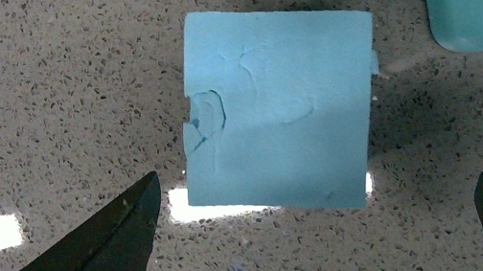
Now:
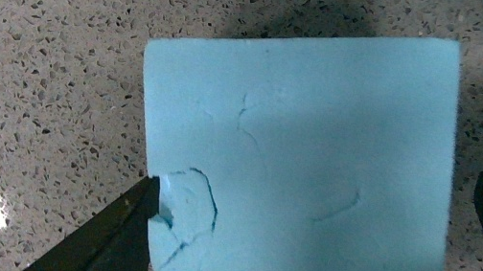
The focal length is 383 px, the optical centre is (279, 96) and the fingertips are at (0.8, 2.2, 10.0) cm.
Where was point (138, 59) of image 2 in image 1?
[171, 44]
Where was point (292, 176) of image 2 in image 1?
[272, 95]
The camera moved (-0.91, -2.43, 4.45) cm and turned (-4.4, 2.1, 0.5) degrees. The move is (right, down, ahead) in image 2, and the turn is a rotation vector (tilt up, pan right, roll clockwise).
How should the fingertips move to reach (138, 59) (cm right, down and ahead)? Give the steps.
In image 1: (171, 44)
Lens distortion: small
With the camera's turn undone = (171, 44) rotated by (4.4, -2.1, -0.5) degrees = (154, 14)
Shift in y = 14 - 59 = -45 px
Pixels from centre = 14 - 96 = -82 px
Depth = (focal length * move down - pixels from centre * move ahead) / shift = (383 * (-2.43) - (-82) * 4.45) / (-45) = (-930.69 - (-364.9)) / (-45) = -565.79 / (-45) = 12.6 cm
Right of the camera = (x - centre x) * depth / focal length = (138 - 279) * 12.6 / 383 = -4.6 cm
Down from the camera = (y - centre y) * depth / focal length = (59 - 96) * 12.6 / 383 = -1.2 cm
Offset = (right, down, depth) - fingertips = (-4.6, -1.2, 12.6) - (0.8, 2.2, 10.0) = (-5.4, -3.4, 2.6) cm
Between the fingers? no
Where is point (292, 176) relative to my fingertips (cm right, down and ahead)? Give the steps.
In image 1: (272, 95)
Lens distortion: small
With the camera's turn undone = (272, 95) rotated by (4.4, -2.1, -0.5) degrees = (258, 66)
Shift in y = 66 - 176 = -110 px
Pixels from centre = 66 - 96 = -30 px
Depth = (focal length * move down - pixels from centre * move ahead) / shift = (383 * (-2.43) - (-30) * 4.45) / (-110) = (-930.69 - (-133.5)) / (-110) = -797.19 / (-110) = 7.2 cm
Right of the camera = (x - centre x) * depth / focal length = (292 - 279) * 7.2 / 383 = 0.2 cm
Down from the camera = (y - centre y) * depth / focal length = (176 - 96) * 7.2 / 383 = 1.5 cm
Offset = (right, down, depth) - fingertips = (0.2, 1.5, 7.2) - (0.8, 2.2, 10.0) = (-0.6, -0.7, -2.8) cm
Between the fingers? no
